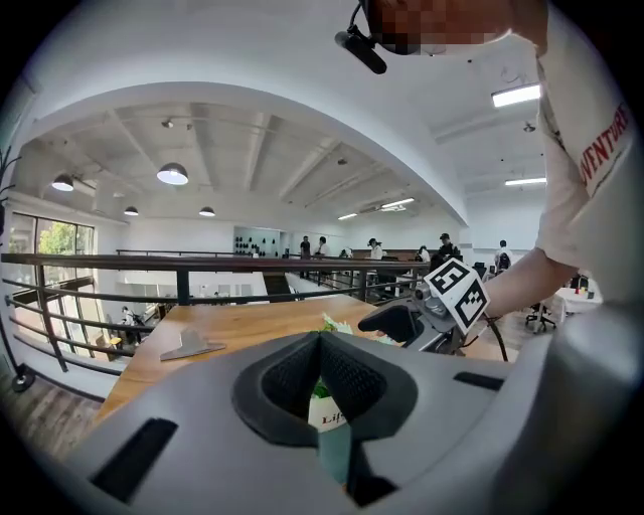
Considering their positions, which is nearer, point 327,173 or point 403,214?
point 327,173

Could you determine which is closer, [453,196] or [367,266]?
[367,266]

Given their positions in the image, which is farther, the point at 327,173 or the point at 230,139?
the point at 327,173

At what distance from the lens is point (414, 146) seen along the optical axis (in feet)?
5.375

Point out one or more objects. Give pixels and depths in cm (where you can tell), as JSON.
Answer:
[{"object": "clip", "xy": [192, 345], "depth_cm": 29.7}, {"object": "flower", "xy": [321, 388]}]

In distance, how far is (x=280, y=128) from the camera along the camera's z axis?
2610 millimetres

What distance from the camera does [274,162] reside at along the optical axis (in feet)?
13.046

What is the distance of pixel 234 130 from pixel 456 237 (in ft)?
23.257

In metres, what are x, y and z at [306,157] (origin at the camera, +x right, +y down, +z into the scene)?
(-0.349, -2.832, 3.745)

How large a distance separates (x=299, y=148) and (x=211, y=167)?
2.906m

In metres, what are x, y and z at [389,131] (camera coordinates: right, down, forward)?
(0.819, -1.485, 1.355)

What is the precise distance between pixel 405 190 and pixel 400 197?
0.426m

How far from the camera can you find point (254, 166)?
154.12 inches

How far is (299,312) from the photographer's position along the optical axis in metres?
0.665

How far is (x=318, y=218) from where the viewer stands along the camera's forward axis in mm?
5847

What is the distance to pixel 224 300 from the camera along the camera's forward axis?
75.8 cm

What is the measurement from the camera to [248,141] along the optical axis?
9.787ft

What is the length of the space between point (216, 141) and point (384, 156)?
3952 millimetres
